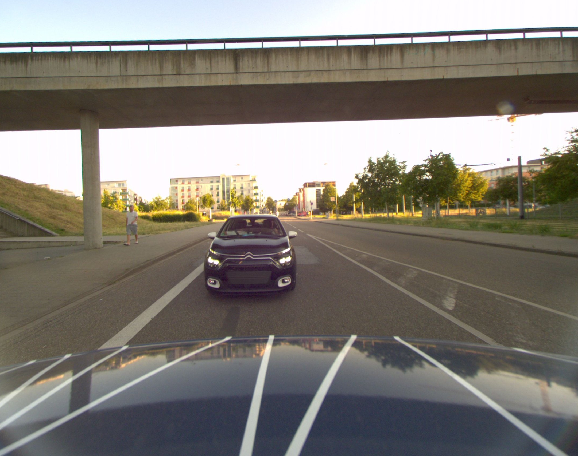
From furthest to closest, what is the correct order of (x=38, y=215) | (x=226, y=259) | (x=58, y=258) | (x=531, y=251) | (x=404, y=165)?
(x=404, y=165) → (x=38, y=215) → (x=531, y=251) → (x=58, y=258) → (x=226, y=259)

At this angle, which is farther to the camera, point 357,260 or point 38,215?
point 38,215

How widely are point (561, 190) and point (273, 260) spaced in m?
33.8

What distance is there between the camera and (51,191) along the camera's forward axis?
2164cm

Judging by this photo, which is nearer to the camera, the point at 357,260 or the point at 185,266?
the point at 185,266

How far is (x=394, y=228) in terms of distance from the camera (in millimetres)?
19202

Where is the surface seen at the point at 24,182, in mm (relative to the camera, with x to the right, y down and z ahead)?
(-23933, -4118, 20139)

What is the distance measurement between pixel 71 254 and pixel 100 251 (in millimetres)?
940

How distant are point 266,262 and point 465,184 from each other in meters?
51.7

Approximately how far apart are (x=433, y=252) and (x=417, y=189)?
48.0ft

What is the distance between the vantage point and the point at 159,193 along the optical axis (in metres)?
67.7

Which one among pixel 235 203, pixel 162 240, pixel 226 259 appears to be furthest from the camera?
pixel 235 203

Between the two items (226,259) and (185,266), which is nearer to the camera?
(226,259)

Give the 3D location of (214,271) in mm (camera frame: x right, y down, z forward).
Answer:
(-1289, 738, 4152)

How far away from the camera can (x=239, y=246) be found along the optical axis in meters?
4.68

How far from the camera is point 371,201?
30.3 metres

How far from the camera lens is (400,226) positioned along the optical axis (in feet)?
69.1

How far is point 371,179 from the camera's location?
28057 mm

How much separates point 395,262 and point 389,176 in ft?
70.4

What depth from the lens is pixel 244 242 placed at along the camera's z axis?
505 cm

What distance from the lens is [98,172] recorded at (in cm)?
932

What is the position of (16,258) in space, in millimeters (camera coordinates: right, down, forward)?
(-10178, 1147, 8447)

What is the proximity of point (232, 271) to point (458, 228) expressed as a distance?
689 inches
